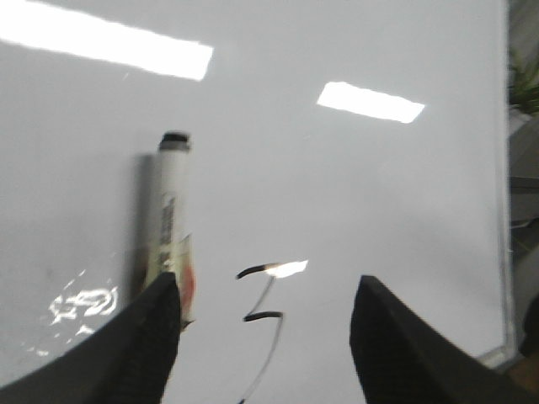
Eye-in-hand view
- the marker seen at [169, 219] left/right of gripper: Left
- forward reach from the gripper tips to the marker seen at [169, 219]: 7.8 centimetres
